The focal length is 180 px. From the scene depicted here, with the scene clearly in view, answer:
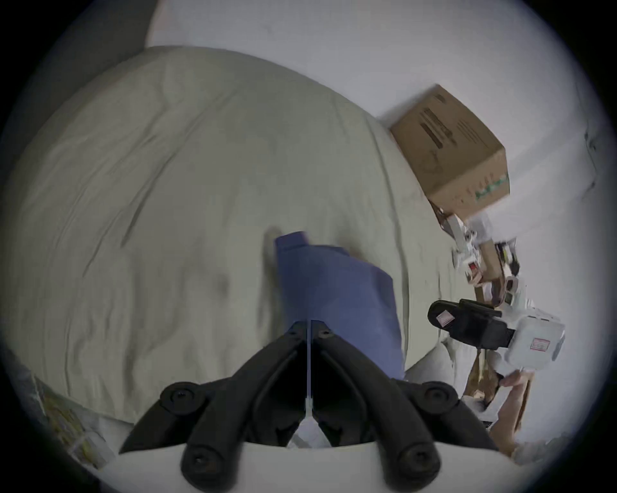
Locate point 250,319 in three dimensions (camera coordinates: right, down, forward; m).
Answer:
(-0.064, 0.080, 0.185)

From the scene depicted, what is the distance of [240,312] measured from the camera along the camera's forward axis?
18.3 cm

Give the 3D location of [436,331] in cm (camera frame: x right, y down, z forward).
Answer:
(34.4, 22.7, 38.2)

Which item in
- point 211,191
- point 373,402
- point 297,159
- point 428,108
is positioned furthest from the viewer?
point 428,108

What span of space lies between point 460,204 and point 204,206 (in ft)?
3.841

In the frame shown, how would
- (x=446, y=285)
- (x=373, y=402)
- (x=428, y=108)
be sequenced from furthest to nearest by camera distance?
1. (x=428, y=108)
2. (x=446, y=285)
3. (x=373, y=402)

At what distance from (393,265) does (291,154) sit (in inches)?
12.17

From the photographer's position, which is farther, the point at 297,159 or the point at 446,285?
the point at 446,285

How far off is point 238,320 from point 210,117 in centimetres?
35.5

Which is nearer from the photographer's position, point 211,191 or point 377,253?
point 211,191

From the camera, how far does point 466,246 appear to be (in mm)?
782

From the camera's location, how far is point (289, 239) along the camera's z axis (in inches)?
8.58

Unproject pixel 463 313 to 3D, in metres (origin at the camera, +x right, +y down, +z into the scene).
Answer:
(0.196, 0.083, 0.167)

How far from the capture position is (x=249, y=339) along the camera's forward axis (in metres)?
0.176

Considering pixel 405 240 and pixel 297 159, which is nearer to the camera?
pixel 297 159

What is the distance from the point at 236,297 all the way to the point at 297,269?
0.075m

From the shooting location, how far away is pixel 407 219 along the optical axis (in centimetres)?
49.6

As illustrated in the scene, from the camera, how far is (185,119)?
0.228m

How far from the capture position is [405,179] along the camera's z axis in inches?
25.45

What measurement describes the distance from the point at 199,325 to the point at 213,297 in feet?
0.112

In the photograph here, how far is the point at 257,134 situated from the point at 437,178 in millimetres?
844

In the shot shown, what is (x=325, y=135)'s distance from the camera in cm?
43.1

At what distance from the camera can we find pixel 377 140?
0.670m
